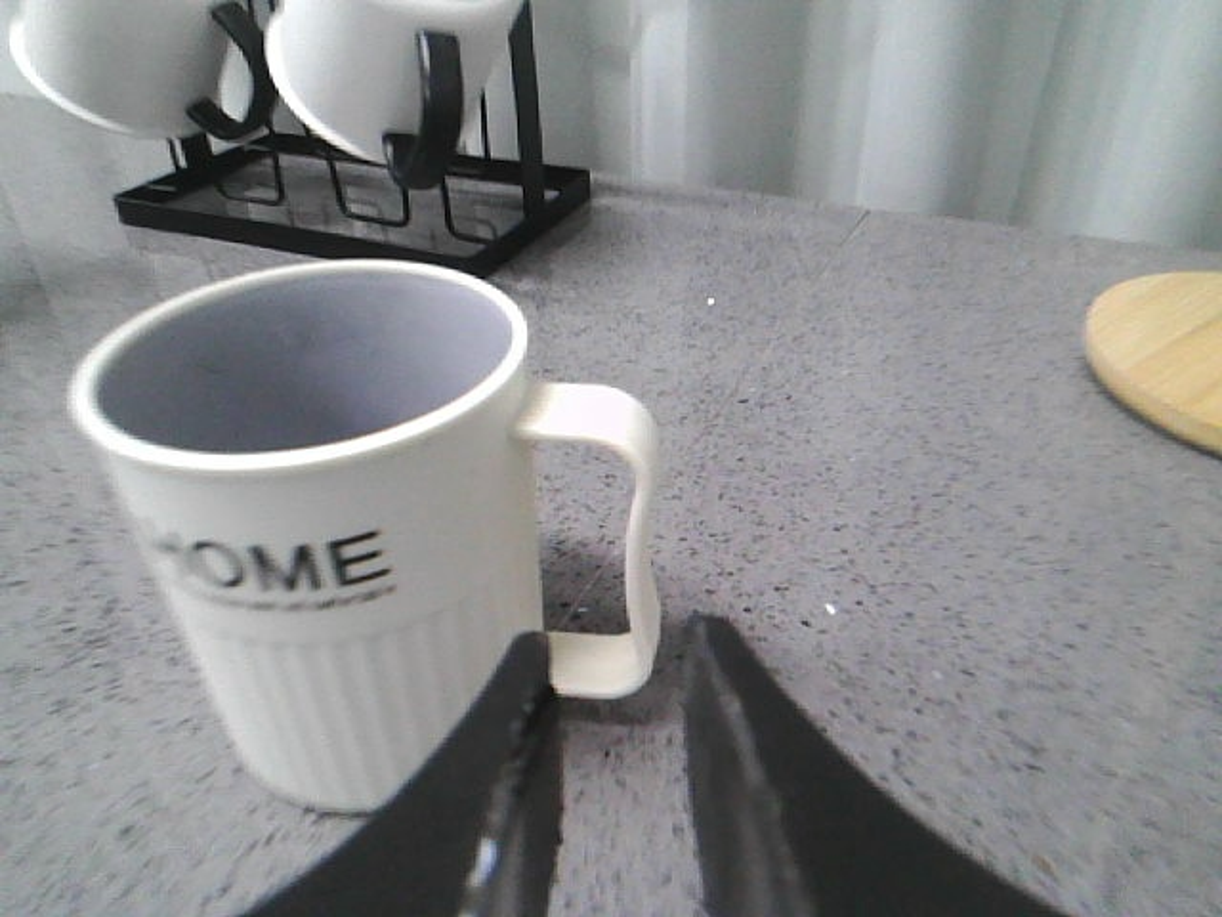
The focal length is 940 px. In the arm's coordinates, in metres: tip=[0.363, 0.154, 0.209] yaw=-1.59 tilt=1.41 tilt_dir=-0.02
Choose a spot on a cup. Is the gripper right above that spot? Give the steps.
Cup: at (316, 430)
Going straight down, the gripper lands: below the image
Error right in the image ≈ -0.072 m
Error up in the image ≈ 0.107 m
Image right, in the arm's axes = (cos(yaw), sin(yaw)) = (cos(-1.59), sin(-1.59)) = (-0.019, -1.000)
Image up, in the arm's axes = (-sin(yaw), cos(yaw)) = (1.000, -0.019)
Move = error right × image right + error up × image up = -0.072 × (-0.019, -1.000) + 0.107 × (1.000, -0.019) = (0.108, 0.070) m
Target = tip + move = (0.363, 0.154) + (0.108, 0.070) = (0.471, 0.224) m
Length of the move = √(0.108² + 0.070²) = 0.129 m
Lined up (within 0.02 m)? 0.129 ≥ 0.02, so no
